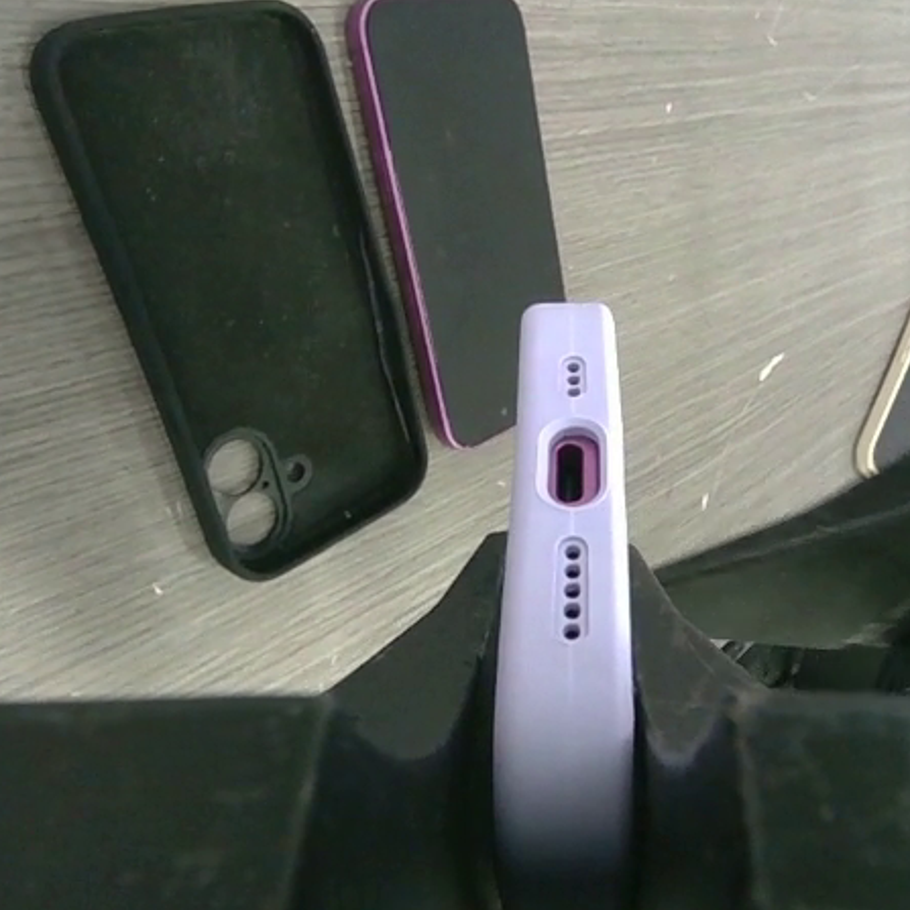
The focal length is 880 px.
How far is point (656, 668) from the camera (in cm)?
8.9
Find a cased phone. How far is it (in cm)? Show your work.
Position in the image: (562, 668)
Edge pixels: (501, 603), (627, 606)
Size in the image = sqrt((627 - 501)^2 + (606 - 603)^2) = 126 px
True size: about 1.1 cm
Depth = focal length * true size / size in the image = 880 * 1.1 / 126 = 7.7 cm
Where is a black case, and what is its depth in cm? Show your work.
Position in the image: (186, 96)
Edge pixels: (155, 11), (355, 528)
Size in the image = sqrt((355 - 155)^2 + (528 - 11)^2) = 554 px
True size: about 15.3 cm
Depth = focal length * true size / size in the image = 880 * 15.3 / 554 = 24.3 cm
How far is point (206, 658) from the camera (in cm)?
25.8
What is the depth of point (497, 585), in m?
0.118
